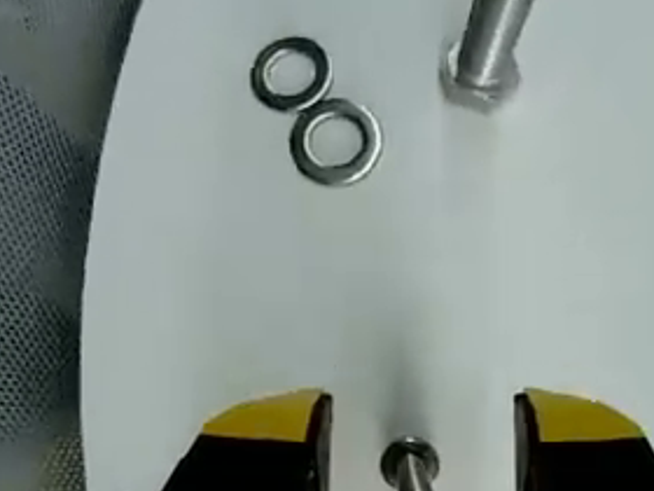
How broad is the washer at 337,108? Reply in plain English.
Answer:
Edge to edge, the washer at 337,108 spans 3.7 cm.
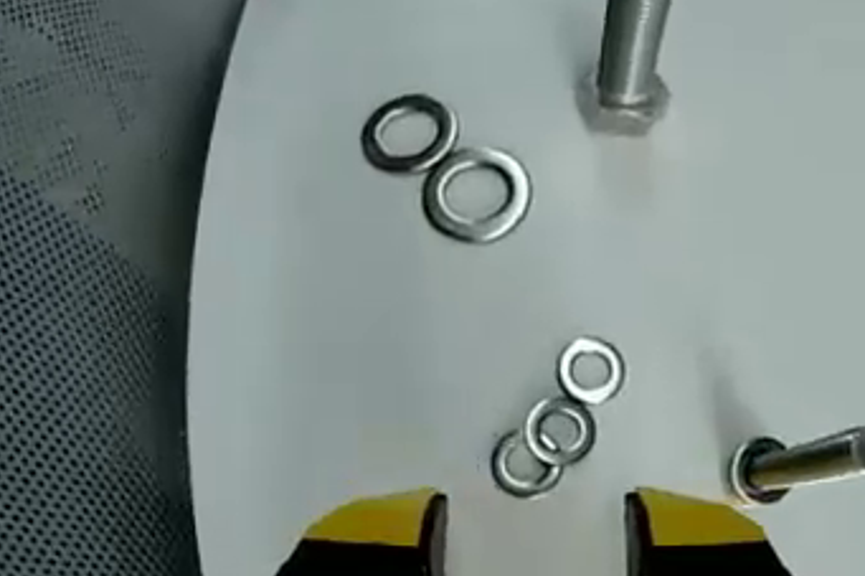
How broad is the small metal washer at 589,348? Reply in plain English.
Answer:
Edge to edge, the small metal washer at 589,348 spans 1.9 cm.
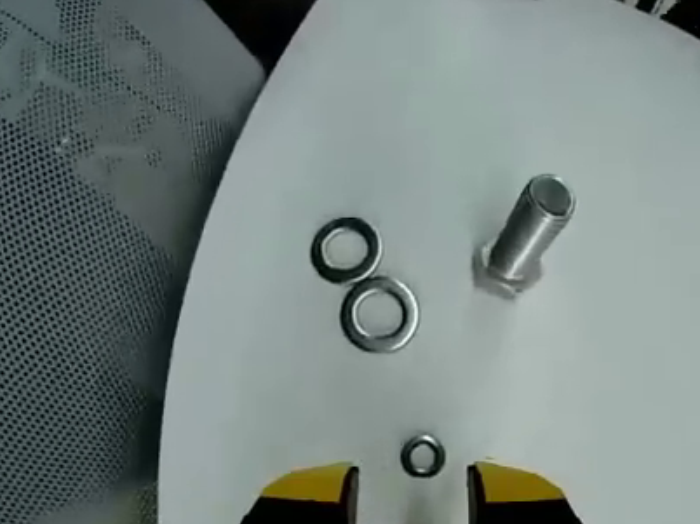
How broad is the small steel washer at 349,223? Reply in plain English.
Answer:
Edge to edge, the small steel washer at 349,223 spans 3.5 cm.
